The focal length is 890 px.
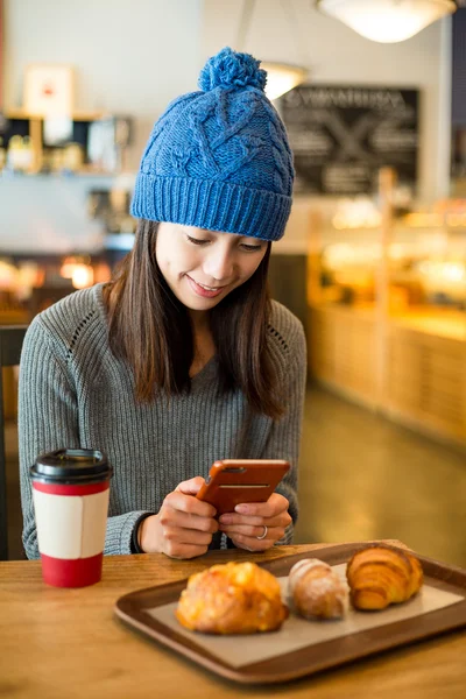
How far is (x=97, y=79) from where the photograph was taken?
799 centimetres

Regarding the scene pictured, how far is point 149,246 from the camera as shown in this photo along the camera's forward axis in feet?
5.26

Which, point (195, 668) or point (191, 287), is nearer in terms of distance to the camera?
point (195, 668)

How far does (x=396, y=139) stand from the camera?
8695mm

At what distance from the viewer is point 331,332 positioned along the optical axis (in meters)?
7.99

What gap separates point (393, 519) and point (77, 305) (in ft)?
9.32

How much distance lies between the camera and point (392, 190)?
22.7 feet

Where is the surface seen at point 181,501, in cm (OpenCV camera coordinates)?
(-7, 21, 125)

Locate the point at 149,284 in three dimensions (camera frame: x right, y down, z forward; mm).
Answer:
(-150, -116, 1594)

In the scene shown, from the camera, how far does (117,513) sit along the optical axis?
162cm

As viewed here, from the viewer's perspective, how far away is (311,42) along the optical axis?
835 centimetres

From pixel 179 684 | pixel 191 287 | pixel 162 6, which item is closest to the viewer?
pixel 179 684

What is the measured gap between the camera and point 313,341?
8406 millimetres

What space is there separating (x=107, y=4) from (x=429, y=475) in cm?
530

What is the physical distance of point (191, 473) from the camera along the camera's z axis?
5.51ft

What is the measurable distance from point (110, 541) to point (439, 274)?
17.9 ft

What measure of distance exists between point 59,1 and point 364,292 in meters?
3.71

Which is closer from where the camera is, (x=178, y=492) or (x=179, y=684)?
(x=179, y=684)

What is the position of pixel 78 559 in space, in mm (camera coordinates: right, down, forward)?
(-194, 264, 1115)

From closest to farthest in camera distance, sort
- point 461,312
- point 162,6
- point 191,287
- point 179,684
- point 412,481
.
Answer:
point 179,684
point 191,287
point 412,481
point 461,312
point 162,6

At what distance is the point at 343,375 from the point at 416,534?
3872mm

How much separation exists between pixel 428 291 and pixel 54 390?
5695 millimetres
